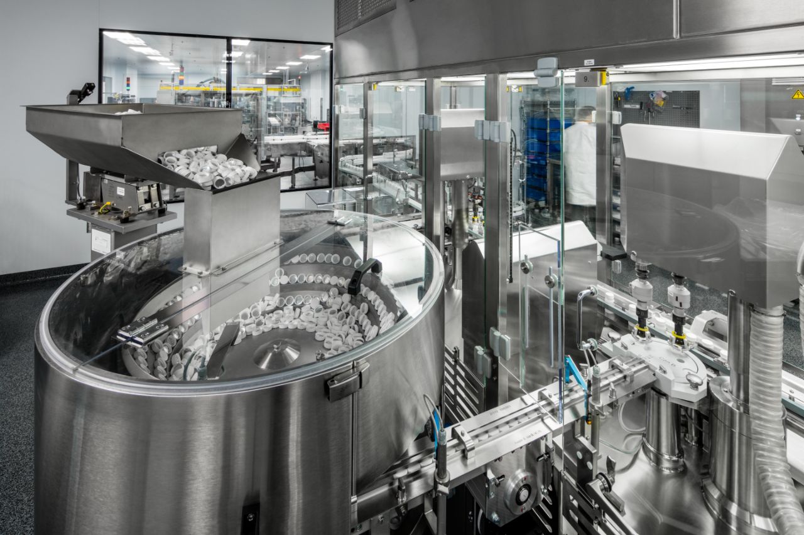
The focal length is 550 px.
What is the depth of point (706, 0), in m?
1.08
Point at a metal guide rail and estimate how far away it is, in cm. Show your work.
Pixel: (496, 435)
Endpoints: (358, 503), (646, 365)
Size in the image = √((646 − 358)² + (503 − 365)²) = 319 px
True size ≈ 74.1 cm
Distance from the camera = focal length × true size / size in the image = 550 × 74.1 / 319 = 127.8 cm
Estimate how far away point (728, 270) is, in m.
1.07
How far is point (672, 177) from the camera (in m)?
1.13
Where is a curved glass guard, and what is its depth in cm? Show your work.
Pixel: (245, 301)
Endpoints: (52, 333), (432, 272)
Size in the image = √((432 − 52)² + (333 − 272)²) = 385 px
True size ≈ 103.7 cm
Distance from the camera = focal length × true size / size in the image = 550 × 103.7 / 385 = 148.1 cm
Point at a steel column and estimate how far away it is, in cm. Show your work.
Pixel: (497, 229)
Endpoints: (493, 405), (497, 74)
Size in the image = √((497 − 493)² + (405 − 74)²) = 331 px
True size ≈ 104.9 cm
Distance from the camera = focal length × true size / size in the image = 550 × 104.9 / 331 = 174.3 cm
